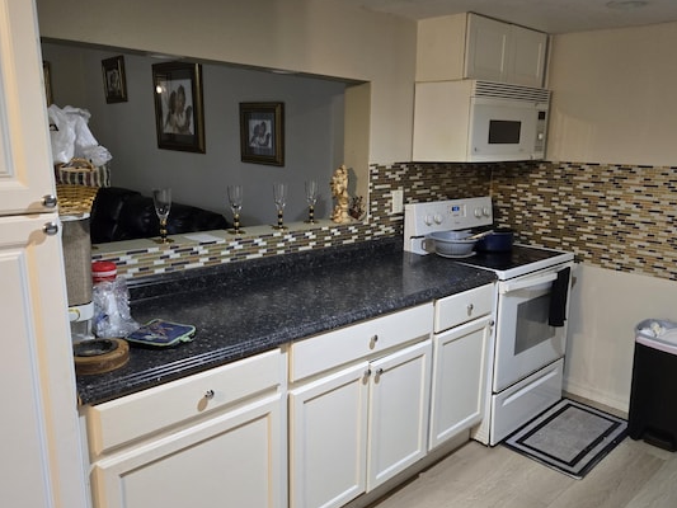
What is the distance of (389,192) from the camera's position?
9.55 ft

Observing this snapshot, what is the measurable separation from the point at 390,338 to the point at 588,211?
5.30ft

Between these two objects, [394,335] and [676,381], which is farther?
[676,381]

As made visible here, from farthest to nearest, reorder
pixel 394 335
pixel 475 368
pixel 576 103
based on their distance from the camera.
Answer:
pixel 576 103
pixel 475 368
pixel 394 335

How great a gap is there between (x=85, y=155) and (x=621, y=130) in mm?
2574

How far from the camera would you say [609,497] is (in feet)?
7.87

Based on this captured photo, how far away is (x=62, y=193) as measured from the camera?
1462 millimetres

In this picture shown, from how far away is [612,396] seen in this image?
3.15 metres

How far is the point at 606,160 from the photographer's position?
3002 millimetres

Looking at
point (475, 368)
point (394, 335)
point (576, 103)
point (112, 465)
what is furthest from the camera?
point (576, 103)

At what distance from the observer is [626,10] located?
249 cm

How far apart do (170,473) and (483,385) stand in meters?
1.57

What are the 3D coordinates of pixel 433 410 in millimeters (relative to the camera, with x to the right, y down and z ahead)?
(410, 675, 2438)

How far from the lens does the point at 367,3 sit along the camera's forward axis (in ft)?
8.19

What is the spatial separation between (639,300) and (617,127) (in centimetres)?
92

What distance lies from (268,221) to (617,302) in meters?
2.12

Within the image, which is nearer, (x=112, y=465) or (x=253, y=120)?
(x=112, y=465)

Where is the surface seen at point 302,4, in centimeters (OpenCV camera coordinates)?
(-15, -103, 237)

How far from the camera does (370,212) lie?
2.85 meters

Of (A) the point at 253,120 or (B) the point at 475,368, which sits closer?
(B) the point at 475,368

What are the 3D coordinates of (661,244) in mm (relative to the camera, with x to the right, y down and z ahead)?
(1656, -49, 2861)

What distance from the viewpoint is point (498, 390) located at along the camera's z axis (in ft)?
8.89

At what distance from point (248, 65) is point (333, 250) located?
914 millimetres
